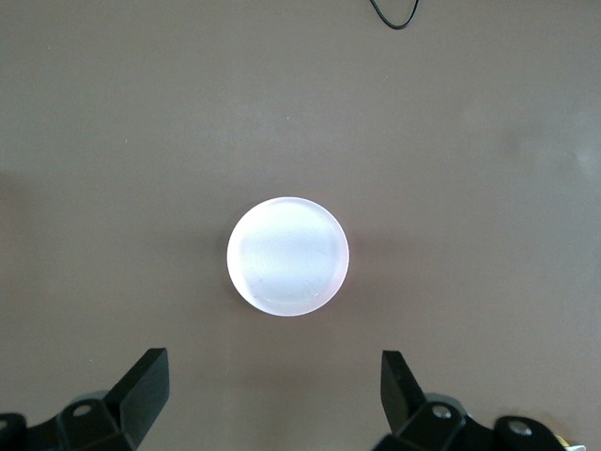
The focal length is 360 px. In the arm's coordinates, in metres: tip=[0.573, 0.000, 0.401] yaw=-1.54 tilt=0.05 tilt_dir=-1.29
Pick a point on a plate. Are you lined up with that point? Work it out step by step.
Plate: at (286, 246)
Where the gripper would land: (281, 239)
Gap right in the picture ~ 0.009 m
Gap up in the picture ~ -0.010 m
Picture right, in the arm's axes = (cos(yaw), sin(yaw)) = (cos(-1.54), sin(-1.54)) = (0.031, -1.000)
Picture up, in the arm's axes = (-sin(yaw), cos(yaw)) = (1.000, 0.031)
Move = gap right * picture right + gap up * picture up = 0.009 * (0.031, -1.000) + (-0.010) * (1.000, 0.031) = (-0.010, -0.009) m
New position = tip + move = (0.573, 0.000) + (-0.010, -0.009) = (0.563, -0.009) m
Length of the move = sqrt((-0.010)**2 + (-0.009)**2) = 0.013 m
Lined up (within 0.02 m)? 0.013 < 0.02, so yes
